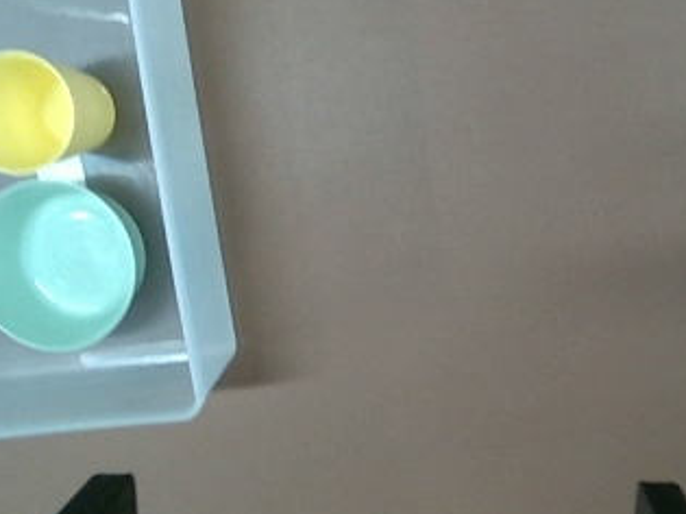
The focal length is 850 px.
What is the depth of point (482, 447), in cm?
61.5
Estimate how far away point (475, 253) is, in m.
0.600
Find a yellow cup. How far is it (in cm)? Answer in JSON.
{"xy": [31, 112], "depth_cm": 58.0}
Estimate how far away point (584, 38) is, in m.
0.579
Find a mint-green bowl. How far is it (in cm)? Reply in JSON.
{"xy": [55, 253], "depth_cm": 62.1}
